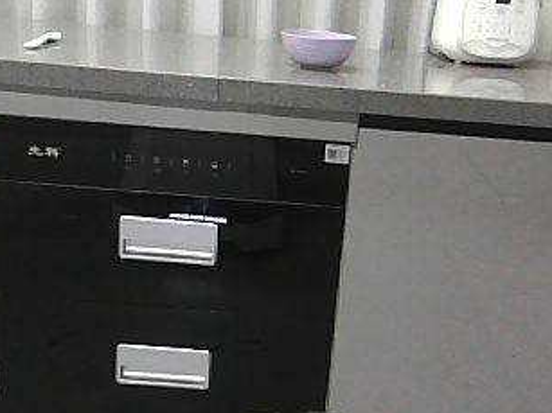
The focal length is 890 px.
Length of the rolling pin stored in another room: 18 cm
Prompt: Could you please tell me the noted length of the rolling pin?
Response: 18 cm

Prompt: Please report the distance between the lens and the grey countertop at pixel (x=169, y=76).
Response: Its depth is about 4.6ft.

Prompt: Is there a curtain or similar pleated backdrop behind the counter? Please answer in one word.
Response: Yes

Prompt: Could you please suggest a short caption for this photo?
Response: Kitchen counter above black drawers

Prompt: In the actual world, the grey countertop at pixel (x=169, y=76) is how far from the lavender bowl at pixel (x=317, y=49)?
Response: It comes to 0.9ft.

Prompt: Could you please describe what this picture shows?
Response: A kitchen counter holds a bowl, a small white utensil and a white appliance, above a black built-in unit with two silver handles and a plain grey panel.

